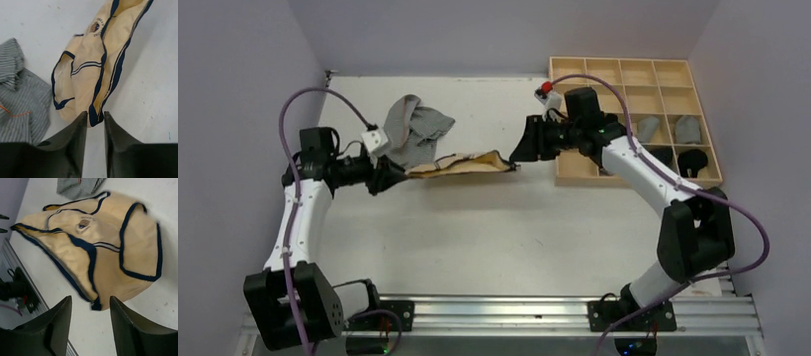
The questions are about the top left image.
Straight-line range from the fingertips to the underwear near x=90, y=70: 62 mm.
